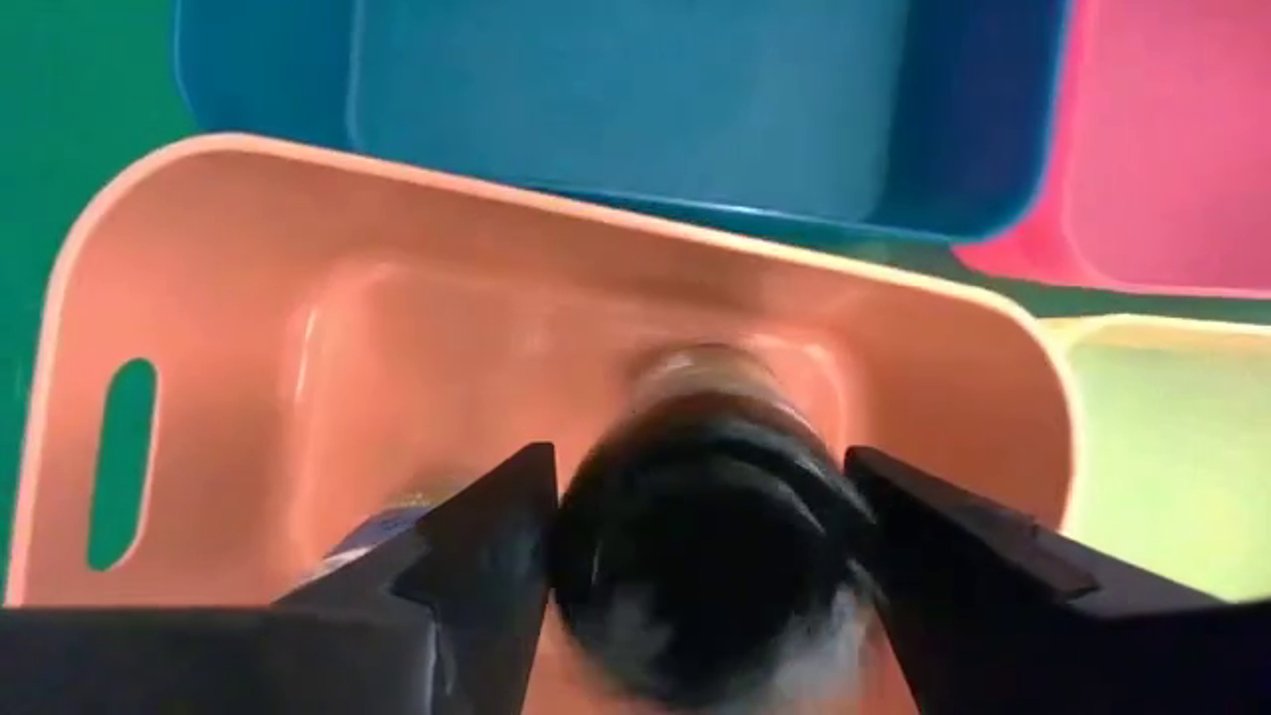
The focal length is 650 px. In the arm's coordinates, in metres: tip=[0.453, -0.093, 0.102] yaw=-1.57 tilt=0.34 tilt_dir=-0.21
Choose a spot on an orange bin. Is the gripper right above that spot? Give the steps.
Orange bin: at (394, 318)
Where the gripper would land: (703, 470)
Error right in the picture ≈ -0.080 m
Error up in the picture ≈ 0.028 m
Picture right, in the arm's axes = (cos(yaw), sin(yaw)) = (cos(-1.57), sin(-1.57)) = (0.001, -1.000)
Picture up, in the arm's axes = (-sin(yaw), cos(yaw)) = (1.000, 0.001)
Move = error right × picture right + error up × picture up = -0.080 × (0.001, -1.000) + 0.028 × (1.000, 0.001) = (0.028, 0.080) m
Goal = tip + move = (0.453, -0.093) + (0.028, 0.080) = (0.481, -0.013) m
Distance to move = √(0.028² + 0.080²) = 0.085 m
Lined up (within 0.02 m)? 0.085 ≥ 0.02, so no
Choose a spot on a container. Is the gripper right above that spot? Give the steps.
Container: at (809, 122)
Where the gripper would land: (703, 470)
Error right in the picture ≈ 0.049 m
Error up in the picture ≈ 0.091 m
Picture right, in the arm's axes = (cos(yaw), sin(yaw)) = (cos(-1.57), sin(-1.57)) = (0.001, -1.000)
Picture up, in the arm's axes = (-sin(yaw), cos(yaw)) = (1.000, 0.001)
Move = error right × picture right + error up × picture up = 0.049 × (0.001, -1.000) + 0.091 × (1.000, 0.001) = (0.091, -0.049) m
Goal = tip + move = (0.453, -0.093) + (0.091, -0.049) = (0.544, -0.142) m
Distance to move = √(0.091² + (-0.049)²) = 0.103 m
Lined up (within 0.02 m)? 0.103 ≥ 0.02, so no
